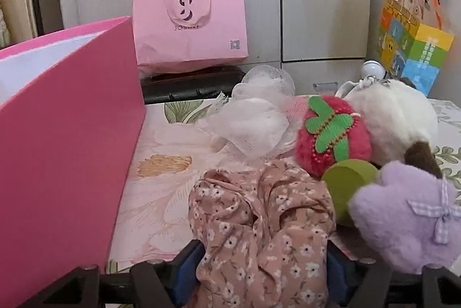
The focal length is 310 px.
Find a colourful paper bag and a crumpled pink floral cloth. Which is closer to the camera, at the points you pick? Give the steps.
Colourful paper bag: at (414, 43), depth ≈ 61.5 cm
Crumpled pink floral cloth: at (259, 236), depth ≈ 12.9 cm
Comparison: 12.9 < 61.5
Closer: crumpled pink floral cloth
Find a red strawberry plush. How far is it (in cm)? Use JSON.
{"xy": [333, 138], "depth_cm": 19.8}
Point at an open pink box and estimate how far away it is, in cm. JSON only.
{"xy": [42, 170], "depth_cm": 9.7}
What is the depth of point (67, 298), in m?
0.076
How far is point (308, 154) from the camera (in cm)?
21.3
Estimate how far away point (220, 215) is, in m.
0.139
